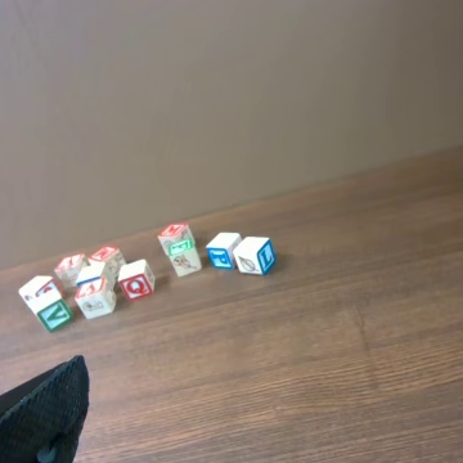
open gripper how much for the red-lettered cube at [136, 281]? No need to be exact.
Roughly 37 millimeters.
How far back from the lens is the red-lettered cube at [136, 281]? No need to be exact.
Roughly 462 millimeters.
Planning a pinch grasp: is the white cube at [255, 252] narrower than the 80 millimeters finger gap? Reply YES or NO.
YES.
